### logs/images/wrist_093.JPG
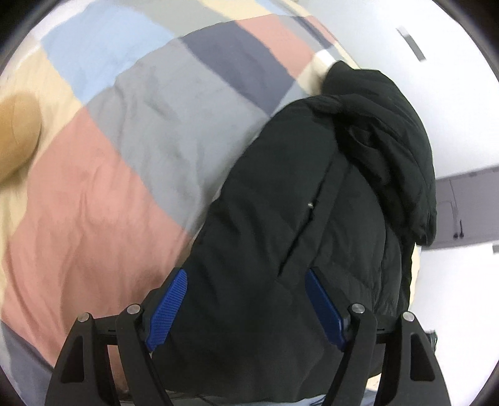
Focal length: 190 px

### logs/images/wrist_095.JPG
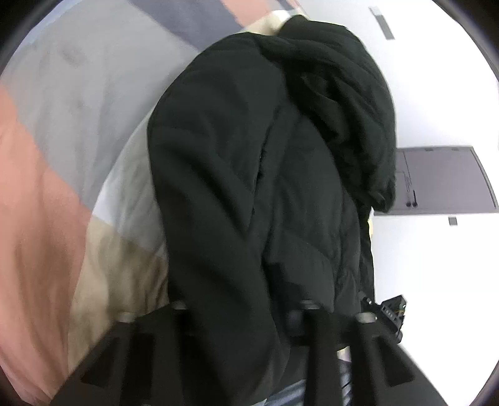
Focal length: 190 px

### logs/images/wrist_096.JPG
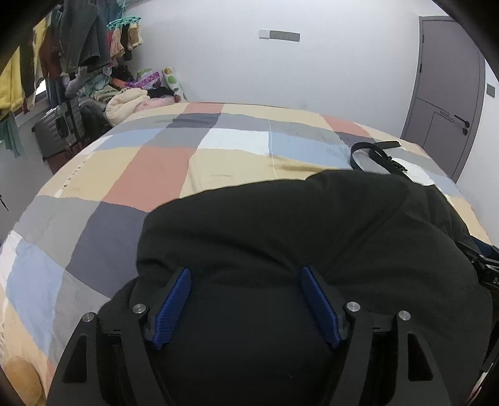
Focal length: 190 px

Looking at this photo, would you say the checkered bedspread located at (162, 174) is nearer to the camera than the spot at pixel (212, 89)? yes
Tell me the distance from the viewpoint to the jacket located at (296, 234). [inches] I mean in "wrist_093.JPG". 6.6
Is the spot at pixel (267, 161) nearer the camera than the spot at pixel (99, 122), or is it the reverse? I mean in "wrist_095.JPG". spot at pixel (99, 122)
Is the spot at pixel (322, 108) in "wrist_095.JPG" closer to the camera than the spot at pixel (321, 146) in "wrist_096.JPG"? yes
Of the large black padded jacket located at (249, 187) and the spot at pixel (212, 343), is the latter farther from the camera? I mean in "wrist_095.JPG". no
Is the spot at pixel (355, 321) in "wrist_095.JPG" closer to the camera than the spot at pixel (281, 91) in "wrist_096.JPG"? yes
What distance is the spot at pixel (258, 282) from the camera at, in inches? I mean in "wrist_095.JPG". 3.4
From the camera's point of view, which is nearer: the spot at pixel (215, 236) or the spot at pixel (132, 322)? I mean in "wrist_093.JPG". spot at pixel (132, 322)
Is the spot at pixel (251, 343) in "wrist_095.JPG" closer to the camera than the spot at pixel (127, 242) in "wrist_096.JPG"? yes
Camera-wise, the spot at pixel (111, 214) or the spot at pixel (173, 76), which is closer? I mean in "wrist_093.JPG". spot at pixel (111, 214)
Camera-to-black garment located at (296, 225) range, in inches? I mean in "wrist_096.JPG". 5.0
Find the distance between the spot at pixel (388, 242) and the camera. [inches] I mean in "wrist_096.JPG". 4.5
